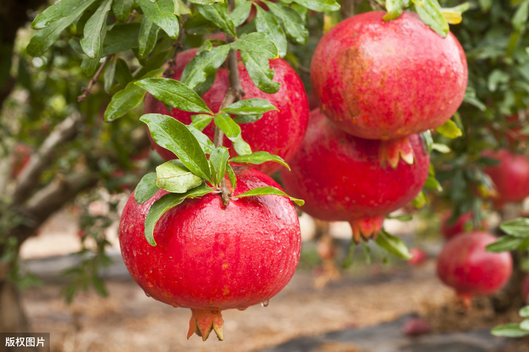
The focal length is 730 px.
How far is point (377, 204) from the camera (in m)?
0.508
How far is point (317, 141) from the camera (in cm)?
51.1
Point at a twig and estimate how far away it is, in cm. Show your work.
Pixel: (93, 81)
Edges: (79, 102), (111, 55)
Size in the image = sqrt((111 - 79)^2 + (102 - 55)^2) = 57 px
Real size ≈ 3.4 cm
Depth = focal length * real size / size in the image = 730 * 3.4 / 57 = 43.5 cm
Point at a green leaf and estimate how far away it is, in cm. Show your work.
Pixel: (174, 94)
Edges: (135, 81), (212, 112)
Size in the image = sqrt((212 - 135)^2 + (112 - 81)^2) = 83 px
Real size ≈ 4.4 cm
Depth = focal length * real size / size in the image = 730 * 4.4 / 83 = 38.7 cm
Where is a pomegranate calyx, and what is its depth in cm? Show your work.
Pixel: (206, 323)
Edges: (189, 322), (223, 324)
Size in the image = sqrt((223 - 189)^2 + (324 - 322)^2) = 34 px
Real size ≈ 1.8 cm
Depth = focal length * real size / size in the image = 730 * 1.8 / 34 = 38.6 cm
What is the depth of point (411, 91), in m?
0.435
